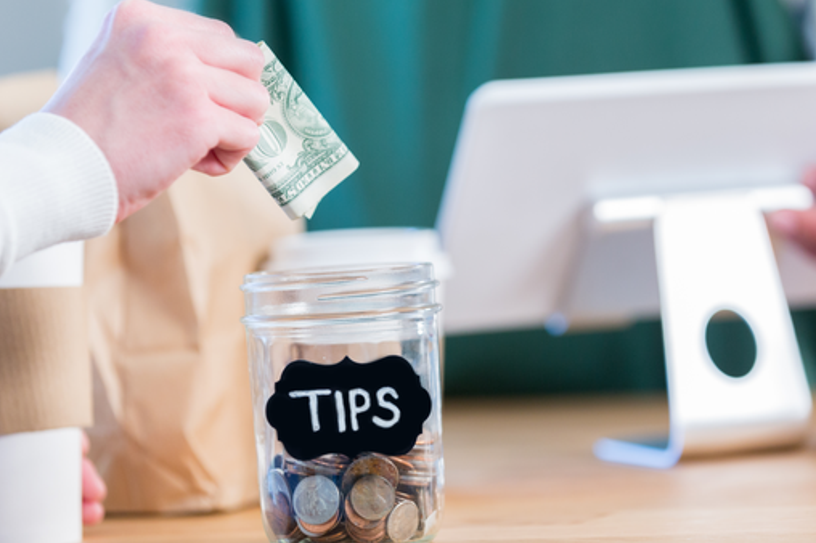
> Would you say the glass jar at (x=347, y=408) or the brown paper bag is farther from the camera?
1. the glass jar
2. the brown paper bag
2.
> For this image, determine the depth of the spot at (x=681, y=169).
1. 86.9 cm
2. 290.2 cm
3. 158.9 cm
1.
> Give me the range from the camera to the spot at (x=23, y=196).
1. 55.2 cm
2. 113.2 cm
1.
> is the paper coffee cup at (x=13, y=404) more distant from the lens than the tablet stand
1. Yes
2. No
2.
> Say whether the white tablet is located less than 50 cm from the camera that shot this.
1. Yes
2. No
2.
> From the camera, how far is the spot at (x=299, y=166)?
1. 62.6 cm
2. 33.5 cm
1.
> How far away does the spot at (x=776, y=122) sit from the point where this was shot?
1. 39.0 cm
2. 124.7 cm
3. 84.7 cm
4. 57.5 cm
3.
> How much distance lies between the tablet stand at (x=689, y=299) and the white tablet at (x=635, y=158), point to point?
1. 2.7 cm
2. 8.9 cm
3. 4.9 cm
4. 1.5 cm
2.
